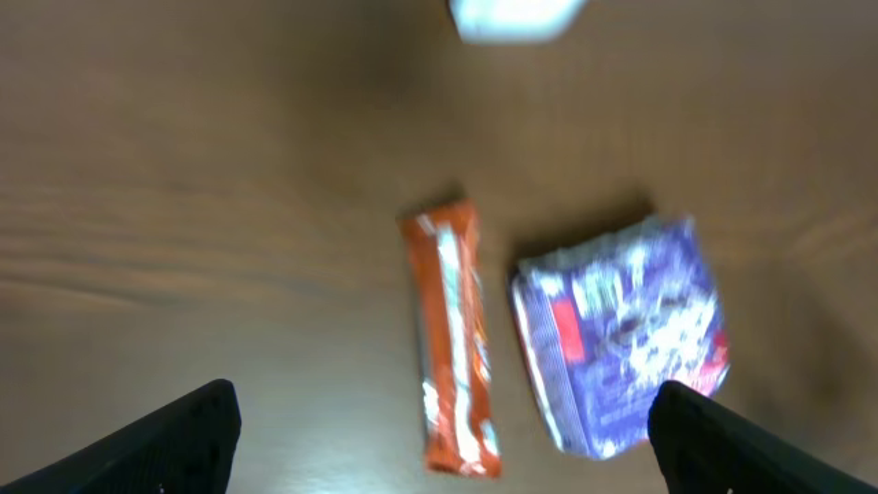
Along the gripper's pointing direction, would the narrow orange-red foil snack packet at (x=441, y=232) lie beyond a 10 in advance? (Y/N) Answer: N
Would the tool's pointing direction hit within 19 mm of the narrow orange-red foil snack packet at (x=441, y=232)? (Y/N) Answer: N
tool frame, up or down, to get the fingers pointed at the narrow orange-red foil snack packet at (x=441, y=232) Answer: down
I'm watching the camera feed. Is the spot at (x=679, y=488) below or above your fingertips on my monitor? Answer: below
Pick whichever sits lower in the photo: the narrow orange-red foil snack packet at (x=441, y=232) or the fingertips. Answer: the fingertips
